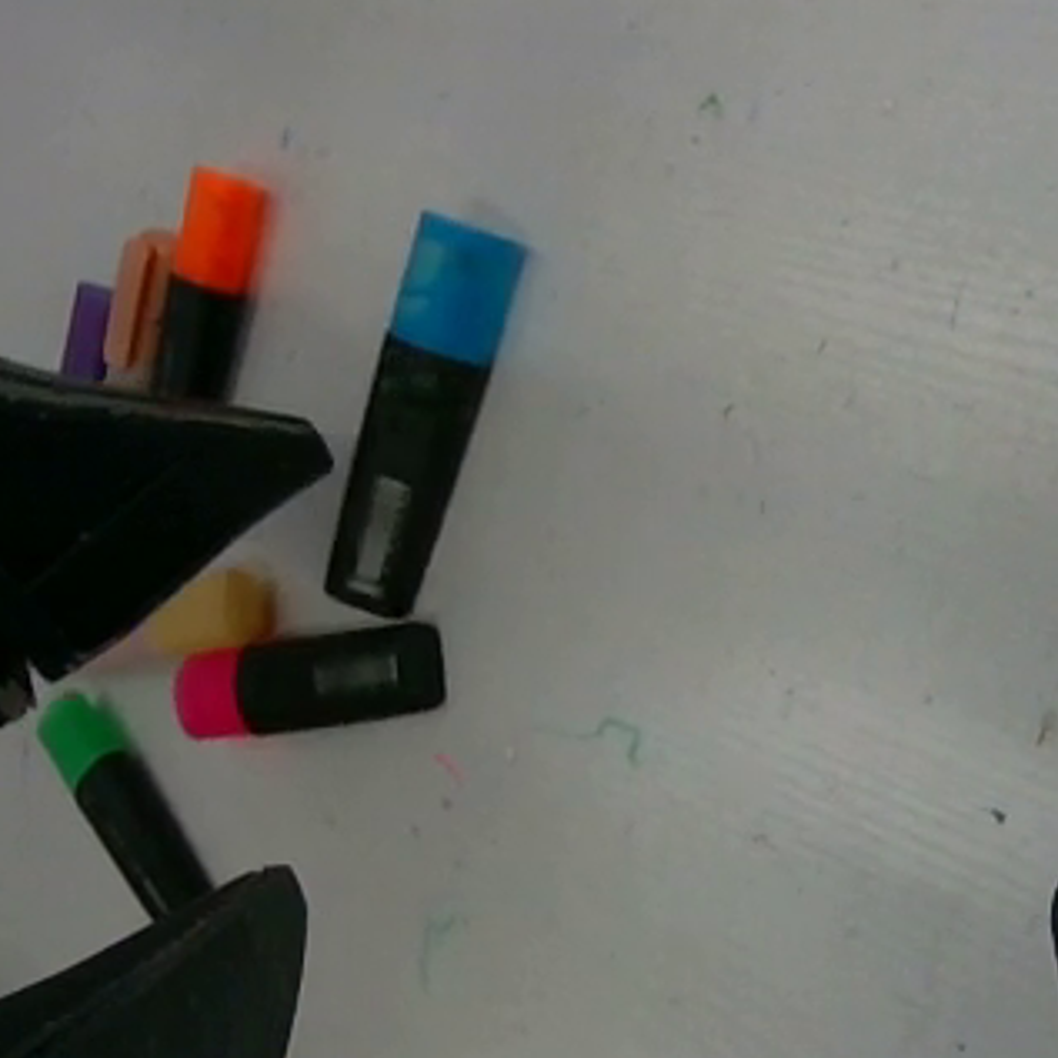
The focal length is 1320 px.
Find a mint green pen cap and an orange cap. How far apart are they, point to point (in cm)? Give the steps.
Mint green pen cap: pixel (81, 732), depth ≈ 44.6 cm
Orange cap: pixel (221, 215), depth ≈ 38.7 cm
Gap in the image plane ≈ 17.1 cm
Depth gap = 44.6 - 38.7 = 5.9 cm
Total distance = √(gap in the image plane² + depth gap²) = √(17.1² + 5.9²) = 18.1 cm
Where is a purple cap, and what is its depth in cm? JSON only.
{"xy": [88, 312], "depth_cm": 43.0}
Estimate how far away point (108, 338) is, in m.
0.419
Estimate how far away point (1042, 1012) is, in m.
0.256
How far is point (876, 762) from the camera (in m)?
0.276
